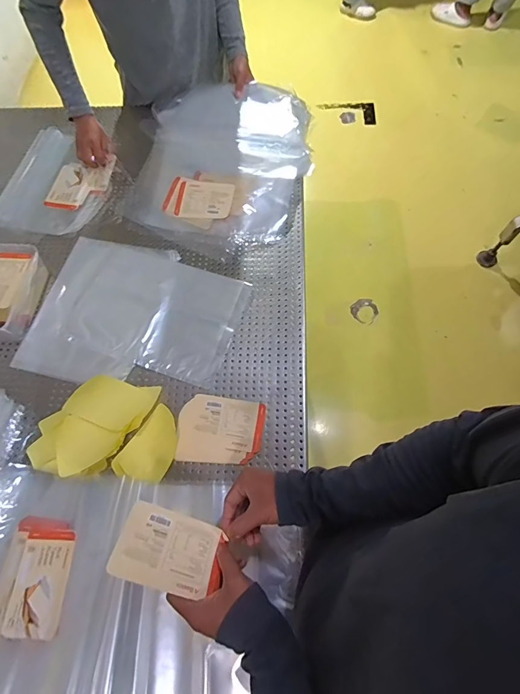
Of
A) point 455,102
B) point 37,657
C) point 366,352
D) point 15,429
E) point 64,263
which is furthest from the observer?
point 455,102

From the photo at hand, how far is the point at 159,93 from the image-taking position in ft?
2.998

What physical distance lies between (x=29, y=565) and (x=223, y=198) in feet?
2.423

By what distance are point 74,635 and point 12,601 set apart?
11.2 cm

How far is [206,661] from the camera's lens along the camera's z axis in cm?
48.4

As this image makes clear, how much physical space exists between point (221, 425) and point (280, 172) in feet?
1.877

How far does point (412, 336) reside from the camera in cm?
159.1

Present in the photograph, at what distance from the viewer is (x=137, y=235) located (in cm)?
79.7

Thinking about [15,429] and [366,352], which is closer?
[15,429]

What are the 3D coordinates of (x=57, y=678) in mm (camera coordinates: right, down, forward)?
(-259, 424, 462)

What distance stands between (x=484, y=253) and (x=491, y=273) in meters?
0.102

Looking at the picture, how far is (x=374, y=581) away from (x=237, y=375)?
0.402 meters

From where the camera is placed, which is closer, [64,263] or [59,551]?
[59,551]

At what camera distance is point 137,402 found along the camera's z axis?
647 mm

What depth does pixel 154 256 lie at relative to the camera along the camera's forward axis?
0.772 metres

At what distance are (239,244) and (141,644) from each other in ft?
2.285

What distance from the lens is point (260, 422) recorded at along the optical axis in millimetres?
624

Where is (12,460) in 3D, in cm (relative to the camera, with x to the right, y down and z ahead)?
(-40.7, 18.7, 59.6)

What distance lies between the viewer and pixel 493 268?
171.2cm

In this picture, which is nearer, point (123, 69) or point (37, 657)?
point (37, 657)

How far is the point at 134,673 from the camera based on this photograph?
19.21 inches

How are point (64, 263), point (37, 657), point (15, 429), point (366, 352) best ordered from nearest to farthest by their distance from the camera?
point (37, 657), point (15, 429), point (64, 263), point (366, 352)

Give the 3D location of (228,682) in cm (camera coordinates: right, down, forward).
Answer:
(-4.1, 43.4, 46.7)
